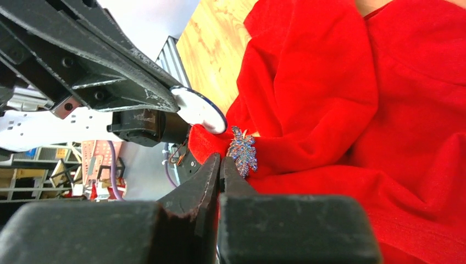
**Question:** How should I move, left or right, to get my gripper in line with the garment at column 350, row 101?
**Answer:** From what I can see, right.

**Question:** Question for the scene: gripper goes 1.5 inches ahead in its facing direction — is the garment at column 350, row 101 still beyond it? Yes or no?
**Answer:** Yes

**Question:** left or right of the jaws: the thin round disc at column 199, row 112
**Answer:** The thin round disc at column 199, row 112? left.

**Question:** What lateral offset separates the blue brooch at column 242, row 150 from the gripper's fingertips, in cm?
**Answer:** Just about 1.3 centimetres to the right.

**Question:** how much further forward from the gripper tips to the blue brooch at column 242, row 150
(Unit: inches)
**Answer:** Around 0.2 inches forward.

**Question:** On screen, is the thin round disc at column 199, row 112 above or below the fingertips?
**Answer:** In the 2D image, the thin round disc at column 199, row 112 is above the fingertips.

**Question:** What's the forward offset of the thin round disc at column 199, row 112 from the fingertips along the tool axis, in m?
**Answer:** Roughly 0.018 metres ahead of the tips.

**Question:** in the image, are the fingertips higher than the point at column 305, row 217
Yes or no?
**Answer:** Yes.

